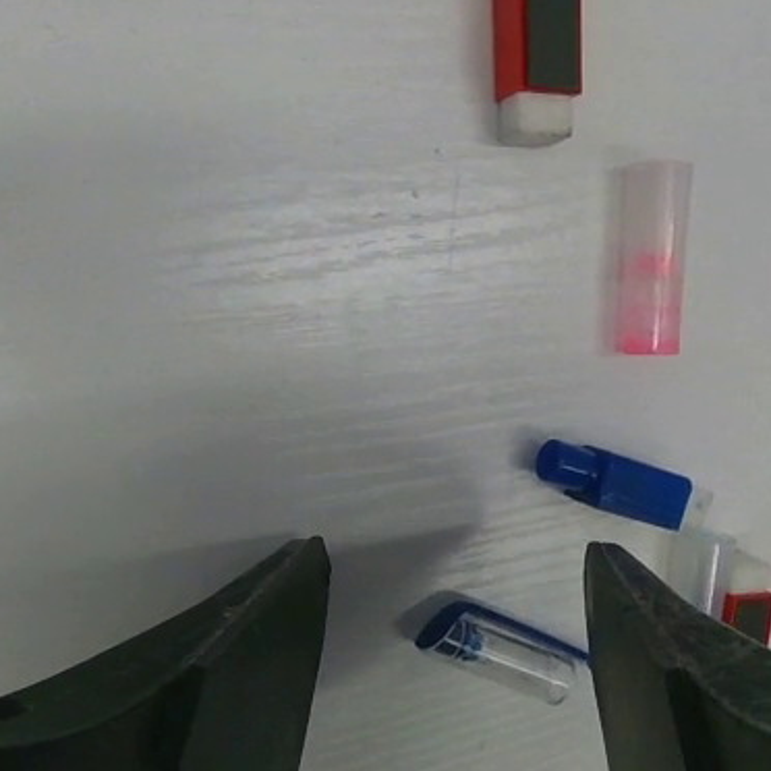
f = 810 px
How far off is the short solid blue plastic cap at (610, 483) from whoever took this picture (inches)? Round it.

approx. 6 inches

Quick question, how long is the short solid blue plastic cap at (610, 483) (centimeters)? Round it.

approx. 4 centimeters

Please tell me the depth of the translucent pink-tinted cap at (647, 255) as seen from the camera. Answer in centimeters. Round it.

approx. 17 centimeters

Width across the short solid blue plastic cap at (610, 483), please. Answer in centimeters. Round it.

approx. 1 centimeter

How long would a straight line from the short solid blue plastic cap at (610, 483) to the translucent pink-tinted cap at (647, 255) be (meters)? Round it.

approx. 0.05 meters

